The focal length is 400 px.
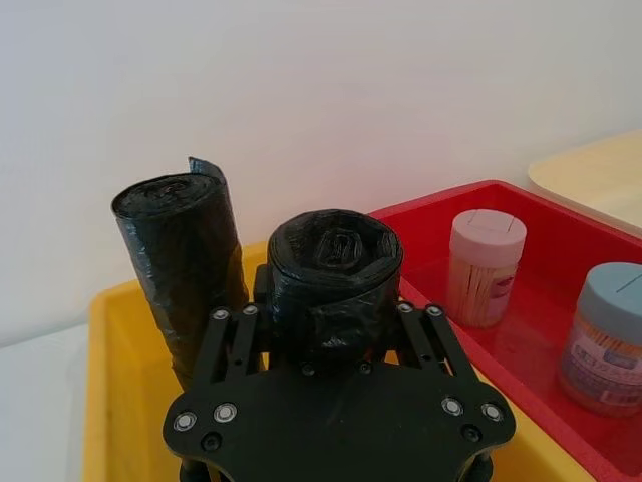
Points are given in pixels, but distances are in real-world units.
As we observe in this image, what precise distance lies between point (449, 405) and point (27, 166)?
1.045ft

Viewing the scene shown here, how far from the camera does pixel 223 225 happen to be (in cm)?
17.4

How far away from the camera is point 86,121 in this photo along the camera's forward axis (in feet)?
0.927

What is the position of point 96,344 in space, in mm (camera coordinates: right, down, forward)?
(-129, 57, 225)

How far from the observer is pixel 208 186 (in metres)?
0.173

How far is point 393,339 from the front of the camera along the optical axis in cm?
14.6

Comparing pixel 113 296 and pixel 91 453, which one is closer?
pixel 91 453

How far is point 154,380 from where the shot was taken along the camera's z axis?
11.36 inches

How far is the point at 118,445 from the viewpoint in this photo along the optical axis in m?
0.191

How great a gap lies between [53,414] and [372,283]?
0.274 m

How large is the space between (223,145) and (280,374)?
0.836 ft

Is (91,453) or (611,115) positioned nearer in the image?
(91,453)

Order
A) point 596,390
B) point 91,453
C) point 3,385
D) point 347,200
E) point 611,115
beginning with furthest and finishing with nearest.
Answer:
1. point 611,115
2. point 347,200
3. point 3,385
4. point 596,390
5. point 91,453

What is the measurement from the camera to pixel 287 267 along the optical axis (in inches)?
4.72

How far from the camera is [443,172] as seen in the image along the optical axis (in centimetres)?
43.6

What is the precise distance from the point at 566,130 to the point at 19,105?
0.559 meters

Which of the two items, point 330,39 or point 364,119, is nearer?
point 330,39

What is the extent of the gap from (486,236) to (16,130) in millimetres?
331

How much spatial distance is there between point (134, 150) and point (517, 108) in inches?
15.59

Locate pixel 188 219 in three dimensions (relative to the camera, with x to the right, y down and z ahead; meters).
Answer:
(-0.053, -0.010, 0.157)

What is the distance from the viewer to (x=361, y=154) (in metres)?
0.384

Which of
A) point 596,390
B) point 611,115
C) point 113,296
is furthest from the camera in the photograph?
point 611,115

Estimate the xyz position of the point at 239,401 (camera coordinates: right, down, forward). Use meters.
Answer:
(-0.022, 0.041, 0.105)
